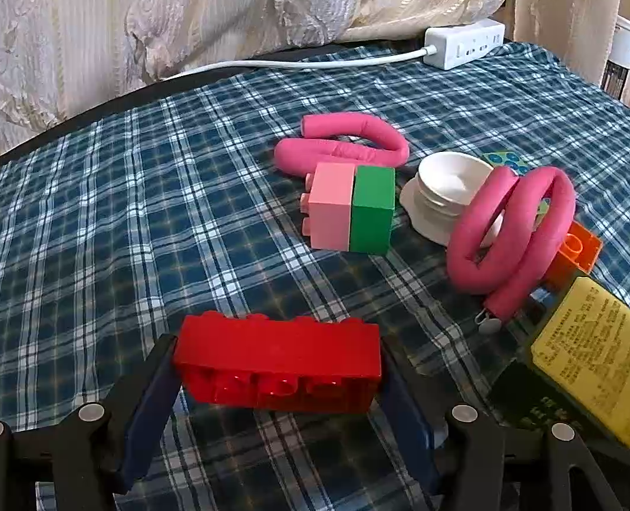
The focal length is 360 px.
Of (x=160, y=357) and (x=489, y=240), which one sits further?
(x=489, y=240)

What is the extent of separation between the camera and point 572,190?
14.3cm

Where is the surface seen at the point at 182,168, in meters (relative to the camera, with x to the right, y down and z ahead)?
(-0.090, -0.061, 0.234)

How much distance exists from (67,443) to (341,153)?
198 millimetres

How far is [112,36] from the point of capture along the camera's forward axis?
0.274m

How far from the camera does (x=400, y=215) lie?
0.196 meters

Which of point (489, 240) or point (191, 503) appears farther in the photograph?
point (489, 240)

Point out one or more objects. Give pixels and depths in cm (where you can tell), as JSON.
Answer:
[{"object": "box", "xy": [597, 360]}, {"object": "long red brick", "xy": [275, 352], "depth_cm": 10.4}, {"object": "white dish", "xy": [449, 193], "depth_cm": 17.6}]

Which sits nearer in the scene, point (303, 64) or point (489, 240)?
point (489, 240)

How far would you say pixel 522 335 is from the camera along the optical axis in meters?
0.145

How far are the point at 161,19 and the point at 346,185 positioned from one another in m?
0.290

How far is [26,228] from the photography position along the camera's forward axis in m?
0.204

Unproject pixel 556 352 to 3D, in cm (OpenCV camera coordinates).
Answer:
(8.6, 3.4, 10.5)

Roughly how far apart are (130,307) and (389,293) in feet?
0.404

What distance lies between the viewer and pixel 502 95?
1.021 feet

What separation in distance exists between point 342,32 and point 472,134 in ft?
0.670

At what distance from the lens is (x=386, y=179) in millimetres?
169

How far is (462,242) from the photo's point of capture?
0.495ft
